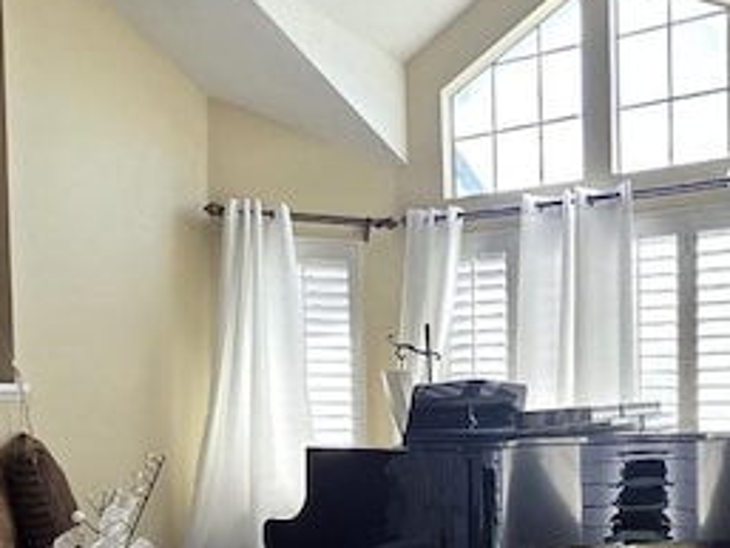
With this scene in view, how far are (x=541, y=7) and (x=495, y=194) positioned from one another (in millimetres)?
1017

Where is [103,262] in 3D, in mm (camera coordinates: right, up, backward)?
(-1171, 7, -3933)

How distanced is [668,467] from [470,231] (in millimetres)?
2009

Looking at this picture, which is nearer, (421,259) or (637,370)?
(637,370)

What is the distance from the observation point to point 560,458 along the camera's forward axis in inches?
92.9

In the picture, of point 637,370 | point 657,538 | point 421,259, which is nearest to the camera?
point 657,538

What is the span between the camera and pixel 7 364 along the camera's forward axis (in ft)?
11.8

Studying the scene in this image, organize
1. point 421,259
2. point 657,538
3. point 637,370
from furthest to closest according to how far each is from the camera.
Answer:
point 421,259 > point 637,370 > point 657,538

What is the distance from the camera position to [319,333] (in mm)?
4369

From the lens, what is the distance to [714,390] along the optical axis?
323 centimetres

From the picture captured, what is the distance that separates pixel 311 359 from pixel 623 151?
2.03m

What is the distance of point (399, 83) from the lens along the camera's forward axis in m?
4.55

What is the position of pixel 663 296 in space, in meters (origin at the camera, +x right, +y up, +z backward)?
(1.46, -0.10, -3.47)

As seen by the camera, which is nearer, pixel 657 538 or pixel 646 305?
pixel 657 538

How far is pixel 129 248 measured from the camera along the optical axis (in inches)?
160

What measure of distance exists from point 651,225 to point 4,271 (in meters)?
2.90

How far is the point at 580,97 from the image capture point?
3.97 metres

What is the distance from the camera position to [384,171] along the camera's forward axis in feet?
14.7

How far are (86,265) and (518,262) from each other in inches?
79.9

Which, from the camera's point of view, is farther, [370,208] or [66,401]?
[370,208]

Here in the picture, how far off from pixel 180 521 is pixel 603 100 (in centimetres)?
312

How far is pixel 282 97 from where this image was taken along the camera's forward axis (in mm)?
4325

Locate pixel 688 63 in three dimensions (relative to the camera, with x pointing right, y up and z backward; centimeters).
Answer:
(161, 103, -366)
